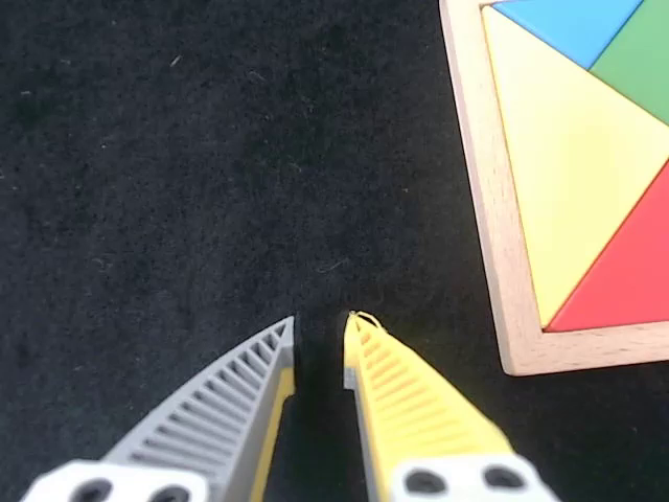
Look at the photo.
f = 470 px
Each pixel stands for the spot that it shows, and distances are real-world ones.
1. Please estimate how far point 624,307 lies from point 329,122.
4.0 in
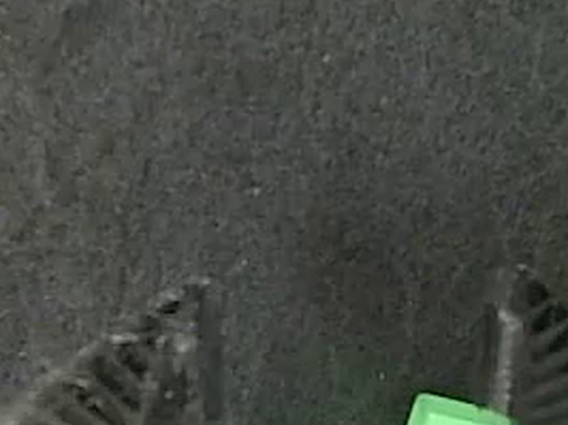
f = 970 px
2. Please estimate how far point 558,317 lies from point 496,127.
1.3 in
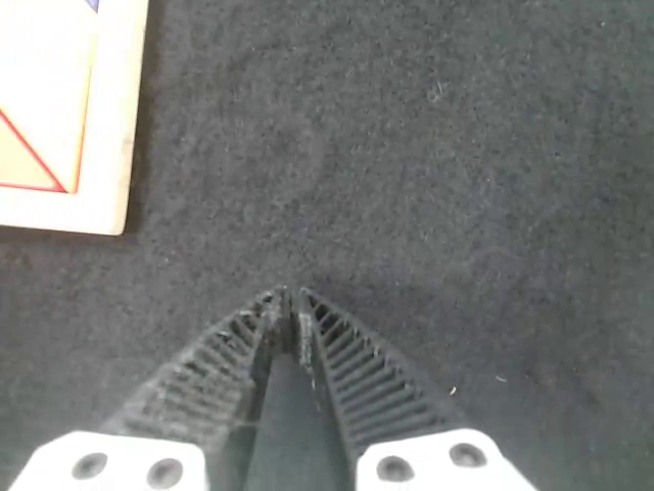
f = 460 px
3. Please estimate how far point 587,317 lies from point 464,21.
3.7 in
